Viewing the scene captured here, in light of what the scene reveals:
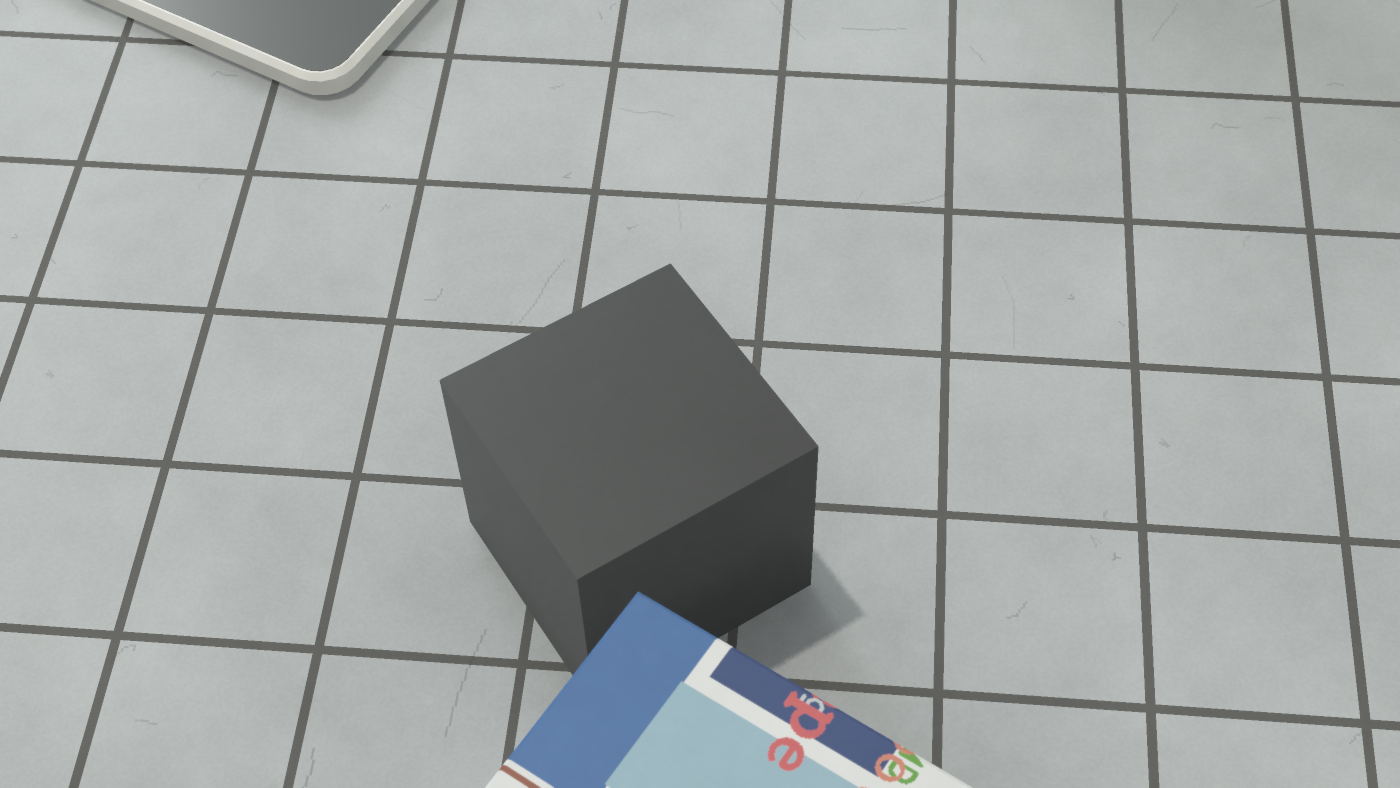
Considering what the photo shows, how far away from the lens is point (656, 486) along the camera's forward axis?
0.374 m

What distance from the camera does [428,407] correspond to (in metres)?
0.450

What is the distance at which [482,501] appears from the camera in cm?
40.9

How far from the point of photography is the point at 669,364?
0.390 metres

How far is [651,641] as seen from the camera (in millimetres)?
338

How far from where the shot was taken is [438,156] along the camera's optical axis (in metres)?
0.494

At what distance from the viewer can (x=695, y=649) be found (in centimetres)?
33.7

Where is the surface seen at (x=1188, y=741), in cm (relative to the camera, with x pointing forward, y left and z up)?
(40.0, -9.8, -7.0)

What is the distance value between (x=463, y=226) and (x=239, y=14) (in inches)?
3.52

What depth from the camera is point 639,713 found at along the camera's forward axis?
331mm

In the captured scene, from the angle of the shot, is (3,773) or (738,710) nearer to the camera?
(738,710)

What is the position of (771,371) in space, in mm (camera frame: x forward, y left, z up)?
(454, -16, 5)

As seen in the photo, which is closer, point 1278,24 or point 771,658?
point 771,658

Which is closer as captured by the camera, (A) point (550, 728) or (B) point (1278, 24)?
(A) point (550, 728)

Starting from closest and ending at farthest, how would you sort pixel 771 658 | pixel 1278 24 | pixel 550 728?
pixel 550 728, pixel 771 658, pixel 1278 24

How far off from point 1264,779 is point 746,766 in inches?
5.00

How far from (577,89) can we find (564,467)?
6.22 inches

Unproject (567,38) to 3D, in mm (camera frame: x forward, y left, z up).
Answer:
(516, 34, 92)

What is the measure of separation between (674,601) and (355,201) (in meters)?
0.151

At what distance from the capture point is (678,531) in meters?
0.372

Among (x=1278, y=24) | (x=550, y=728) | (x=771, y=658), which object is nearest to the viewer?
(x=550, y=728)

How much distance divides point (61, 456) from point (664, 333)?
14.7cm

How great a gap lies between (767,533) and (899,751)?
77 mm
